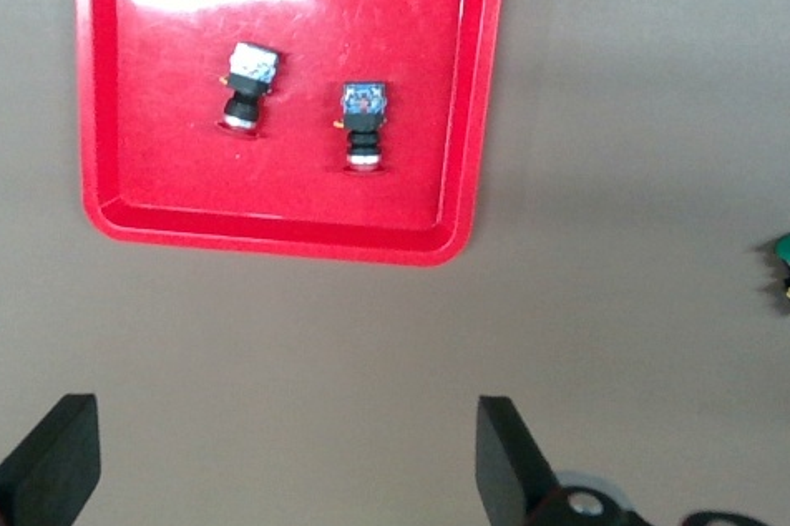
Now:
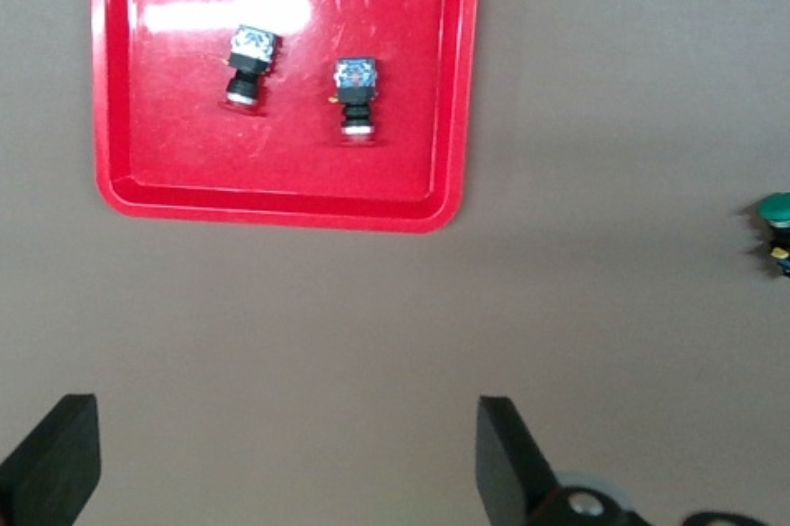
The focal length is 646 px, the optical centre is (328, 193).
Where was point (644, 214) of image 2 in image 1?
[659, 249]
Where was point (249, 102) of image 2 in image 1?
[248, 125]
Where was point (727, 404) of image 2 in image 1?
[729, 437]
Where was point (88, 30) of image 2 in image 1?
[73, 40]
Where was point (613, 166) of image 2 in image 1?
[629, 200]
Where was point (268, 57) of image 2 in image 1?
[269, 78]
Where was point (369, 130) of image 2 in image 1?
[376, 159]
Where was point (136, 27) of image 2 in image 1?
[126, 38]
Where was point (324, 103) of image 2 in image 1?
[328, 127]
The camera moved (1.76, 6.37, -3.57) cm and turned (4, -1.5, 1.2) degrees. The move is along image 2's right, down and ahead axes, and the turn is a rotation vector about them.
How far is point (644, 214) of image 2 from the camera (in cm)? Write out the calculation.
Match in image 1: (659, 249)
Lens distortion: small
With the camera's turn undone = (659, 249) rotated by (-4, 1.5, -1.2) degrees = (685, 289)
Parallax in y = 289 − 214 = 75 px
Pixels from centre = 289 − 193 = 96 px
Depth = (focal length × move down − pixels from centre × move ahead) ÷ parallax = (646 × 6.37 − 96 × (-3.57)) ÷ 75 = (4115.02 − (-342.72)) ÷ 75 = 4457.74 ÷ 75 = 59.4 cm
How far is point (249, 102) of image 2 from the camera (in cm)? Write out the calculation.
Match in image 1: (248, 125)
Lens distortion: small
With the camera's turn undone = (248, 125) rotated by (-4, 1.5, -1.2) degrees = (265, 172)
Parallax in y = 172 − 102 = 70 px
Pixels from centre = 172 − 193 = -21 px
Depth = (focal length × move down − pixels from centre × move ahead) ÷ parallax = (646 × 6.37 − (-21) × (-3.57)) ÷ 70 = (4115.02 − 74.97) ÷ 70 = 4040.05 ÷ 70 = 57.7 cm
